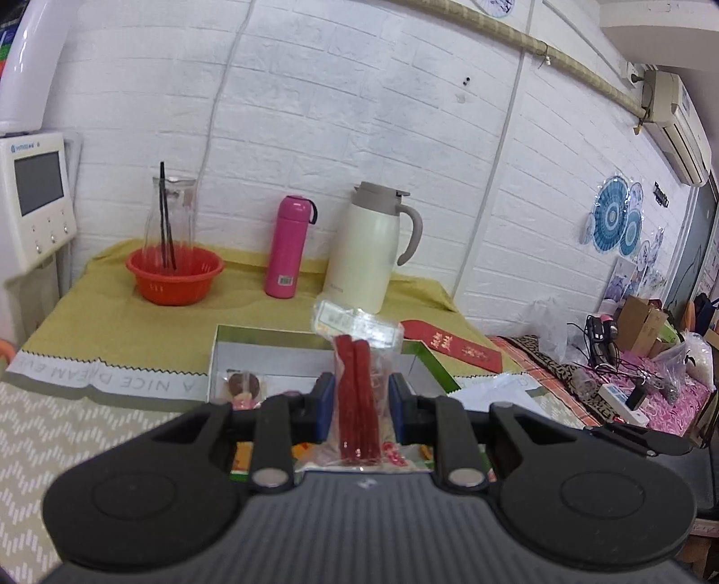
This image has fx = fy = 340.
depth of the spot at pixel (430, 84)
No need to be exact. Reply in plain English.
The spot at pixel (430, 84) has a depth from the camera of 25 inches.
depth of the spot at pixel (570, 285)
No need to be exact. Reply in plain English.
The spot at pixel (570, 285) has a depth from the camera of 43 inches.
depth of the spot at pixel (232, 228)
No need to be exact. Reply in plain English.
The spot at pixel (232, 228) has a depth from the camera of 25 inches.
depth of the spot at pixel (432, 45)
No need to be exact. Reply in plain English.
The spot at pixel (432, 45) has a depth from the camera of 23 inches.
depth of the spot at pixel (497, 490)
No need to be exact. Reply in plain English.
The spot at pixel (497, 490) has a depth from the camera of 2 inches.
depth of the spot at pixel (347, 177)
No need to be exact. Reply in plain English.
The spot at pixel (347, 177) has a depth from the camera of 27 inches.
